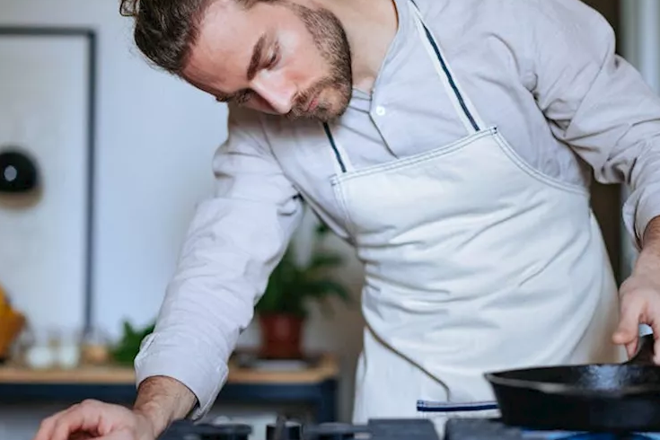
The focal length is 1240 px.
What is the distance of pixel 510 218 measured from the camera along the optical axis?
1.88 metres

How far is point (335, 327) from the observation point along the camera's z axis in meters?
3.70

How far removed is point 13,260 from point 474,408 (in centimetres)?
218

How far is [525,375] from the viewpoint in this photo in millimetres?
1271

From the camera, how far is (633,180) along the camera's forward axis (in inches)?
66.8

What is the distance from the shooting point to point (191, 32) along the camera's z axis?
1.64 meters

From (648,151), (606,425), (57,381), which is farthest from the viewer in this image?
(57,381)

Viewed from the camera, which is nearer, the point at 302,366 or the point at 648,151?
the point at 648,151

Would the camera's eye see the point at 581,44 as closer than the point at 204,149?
Yes

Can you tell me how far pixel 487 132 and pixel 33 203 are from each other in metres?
2.14

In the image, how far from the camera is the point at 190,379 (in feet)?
5.31

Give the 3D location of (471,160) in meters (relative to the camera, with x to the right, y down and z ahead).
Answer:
(0.21, -0.09, 1.83)

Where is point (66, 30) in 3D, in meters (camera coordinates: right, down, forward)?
(-0.78, -0.56, 3.64)

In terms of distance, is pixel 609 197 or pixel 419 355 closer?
pixel 419 355

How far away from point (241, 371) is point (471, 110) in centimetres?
154

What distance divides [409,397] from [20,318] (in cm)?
181

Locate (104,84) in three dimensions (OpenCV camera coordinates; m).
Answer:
(-0.67, -0.40, 3.69)

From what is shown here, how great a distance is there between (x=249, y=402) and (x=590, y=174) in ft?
6.19

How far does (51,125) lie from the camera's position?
3.65 m

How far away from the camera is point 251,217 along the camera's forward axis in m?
1.88

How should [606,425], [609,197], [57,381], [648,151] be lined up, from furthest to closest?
[609,197], [57,381], [648,151], [606,425]

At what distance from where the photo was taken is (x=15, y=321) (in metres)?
3.44

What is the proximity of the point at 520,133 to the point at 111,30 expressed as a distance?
210 centimetres
